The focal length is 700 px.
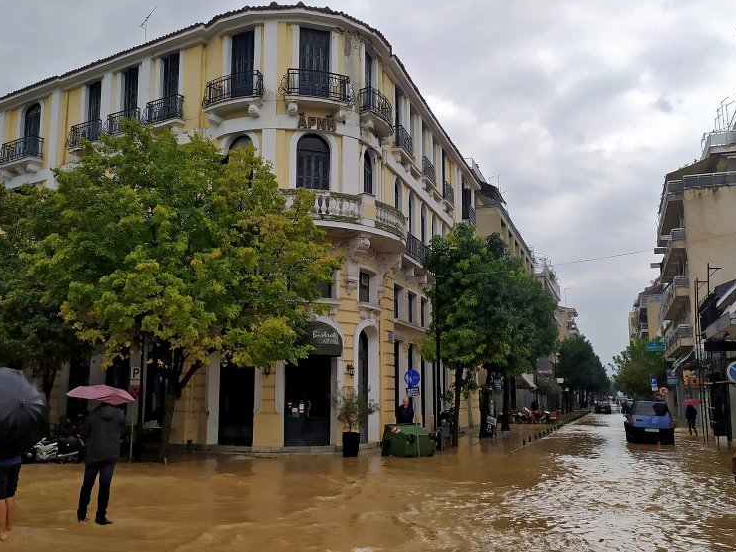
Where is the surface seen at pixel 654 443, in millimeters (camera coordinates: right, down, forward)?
(11606, 6792, 28415)

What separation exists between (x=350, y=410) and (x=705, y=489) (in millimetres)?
10239

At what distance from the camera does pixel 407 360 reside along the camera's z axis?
99.3 ft

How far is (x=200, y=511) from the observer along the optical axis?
11466 millimetres

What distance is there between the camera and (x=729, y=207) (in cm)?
3837

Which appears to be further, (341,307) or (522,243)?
(522,243)

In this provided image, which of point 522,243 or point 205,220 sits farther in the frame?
point 522,243

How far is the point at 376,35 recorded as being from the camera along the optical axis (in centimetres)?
2518

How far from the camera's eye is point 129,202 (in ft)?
57.9

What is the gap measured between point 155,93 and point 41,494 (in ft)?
56.4

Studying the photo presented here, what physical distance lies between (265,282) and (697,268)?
28.1m

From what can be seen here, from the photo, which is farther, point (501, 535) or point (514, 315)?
point (514, 315)

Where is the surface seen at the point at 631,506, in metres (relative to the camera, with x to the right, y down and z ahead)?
(4.65, 4.07, 12.37)

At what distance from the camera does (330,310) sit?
70.4 ft

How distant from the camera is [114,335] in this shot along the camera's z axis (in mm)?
18639

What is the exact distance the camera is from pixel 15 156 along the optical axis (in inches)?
1180

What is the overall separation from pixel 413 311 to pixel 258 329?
13.5 m

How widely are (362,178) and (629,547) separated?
17.4 metres

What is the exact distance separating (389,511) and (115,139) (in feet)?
43.1

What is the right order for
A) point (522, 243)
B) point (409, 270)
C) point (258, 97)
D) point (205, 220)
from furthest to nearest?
point (522, 243) > point (409, 270) > point (258, 97) > point (205, 220)

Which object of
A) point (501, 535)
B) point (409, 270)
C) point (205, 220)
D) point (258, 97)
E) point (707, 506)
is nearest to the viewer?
point (501, 535)

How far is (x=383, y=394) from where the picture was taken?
84.4 feet

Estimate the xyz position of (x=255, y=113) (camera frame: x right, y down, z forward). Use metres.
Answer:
(-3.78, -5.45, 23.57)
